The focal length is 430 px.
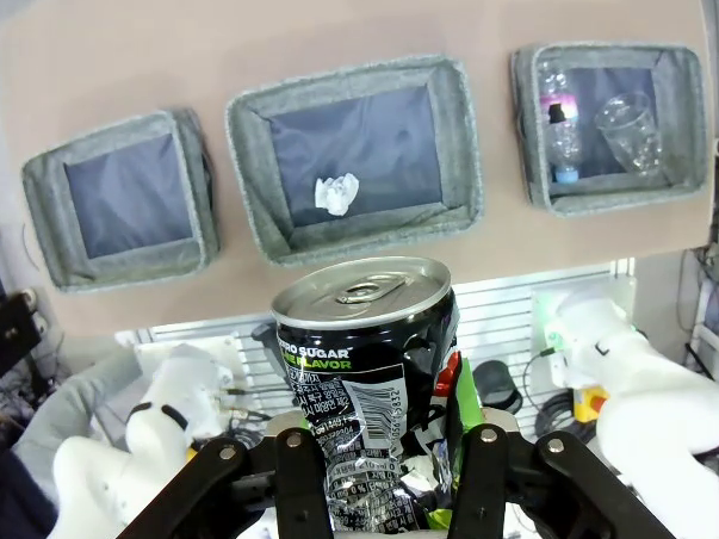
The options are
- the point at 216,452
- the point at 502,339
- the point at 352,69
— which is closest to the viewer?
the point at 216,452

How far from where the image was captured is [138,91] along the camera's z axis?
0.531 meters

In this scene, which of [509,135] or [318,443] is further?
[509,135]

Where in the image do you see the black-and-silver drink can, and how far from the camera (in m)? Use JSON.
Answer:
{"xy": [365, 340], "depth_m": 0.105}

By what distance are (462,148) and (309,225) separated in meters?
0.231

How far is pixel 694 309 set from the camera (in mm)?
1611

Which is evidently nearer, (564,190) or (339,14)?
(339,14)

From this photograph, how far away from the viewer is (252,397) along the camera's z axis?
85.6 centimetres

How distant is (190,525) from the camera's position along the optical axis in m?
0.085

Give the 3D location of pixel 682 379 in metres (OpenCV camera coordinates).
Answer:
(0.461, 0.156, 0.481)

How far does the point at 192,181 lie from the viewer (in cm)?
51.3

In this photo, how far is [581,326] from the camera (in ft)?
2.368

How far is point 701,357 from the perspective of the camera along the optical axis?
1598 millimetres

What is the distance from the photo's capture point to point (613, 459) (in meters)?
0.477

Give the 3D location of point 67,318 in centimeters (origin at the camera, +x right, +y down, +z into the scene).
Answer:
(-53.7, 8.9, 66.5)

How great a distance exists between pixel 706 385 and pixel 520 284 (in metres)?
0.406

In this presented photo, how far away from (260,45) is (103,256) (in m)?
0.409

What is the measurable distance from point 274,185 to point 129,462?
454mm
